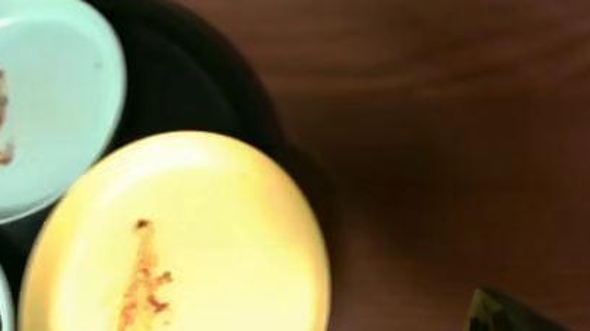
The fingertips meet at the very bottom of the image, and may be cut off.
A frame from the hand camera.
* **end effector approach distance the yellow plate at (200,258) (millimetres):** 158
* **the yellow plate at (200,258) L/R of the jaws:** left
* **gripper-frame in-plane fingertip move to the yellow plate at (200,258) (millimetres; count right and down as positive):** -16, 101
